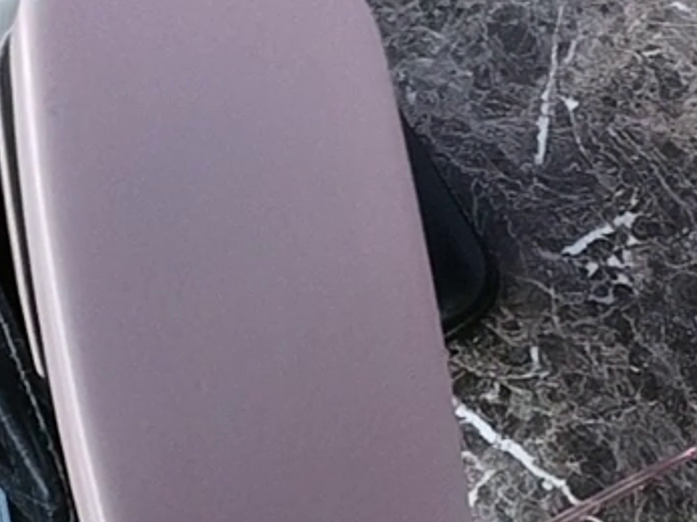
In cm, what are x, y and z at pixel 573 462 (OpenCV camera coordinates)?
(9.5, 8.3, 27.0)

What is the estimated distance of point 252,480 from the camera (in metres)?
0.100

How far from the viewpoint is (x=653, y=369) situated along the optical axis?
27.1 cm

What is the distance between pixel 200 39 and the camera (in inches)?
4.31

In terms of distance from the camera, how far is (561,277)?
312 mm

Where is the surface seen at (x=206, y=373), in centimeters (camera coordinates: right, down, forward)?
(-2.1, 1.7, 10.0)

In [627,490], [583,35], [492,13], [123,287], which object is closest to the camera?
[123,287]

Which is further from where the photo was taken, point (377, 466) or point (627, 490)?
point (627, 490)

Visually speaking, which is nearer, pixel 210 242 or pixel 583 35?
pixel 210 242

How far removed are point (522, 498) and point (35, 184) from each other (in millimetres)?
241

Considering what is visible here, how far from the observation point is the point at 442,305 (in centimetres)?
29.8

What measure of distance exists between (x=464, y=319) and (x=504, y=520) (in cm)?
8.9

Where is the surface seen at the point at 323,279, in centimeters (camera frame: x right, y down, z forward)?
(-0.4, 0.3, 11.2)

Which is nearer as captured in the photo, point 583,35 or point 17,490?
point 17,490

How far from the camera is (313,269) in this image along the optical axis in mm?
112

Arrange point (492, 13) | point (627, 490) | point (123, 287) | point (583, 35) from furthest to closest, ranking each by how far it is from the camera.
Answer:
point (492, 13) → point (583, 35) → point (627, 490) → point (123, 287)

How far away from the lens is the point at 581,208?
1.058ft

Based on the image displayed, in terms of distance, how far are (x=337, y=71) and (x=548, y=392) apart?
21.0 centimetres

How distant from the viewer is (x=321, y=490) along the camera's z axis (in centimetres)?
10.5

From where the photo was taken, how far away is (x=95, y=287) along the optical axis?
3.73 inches

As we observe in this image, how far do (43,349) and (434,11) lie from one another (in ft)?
1.284

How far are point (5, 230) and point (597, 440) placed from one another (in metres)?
0.236

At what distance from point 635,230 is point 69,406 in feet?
0.905
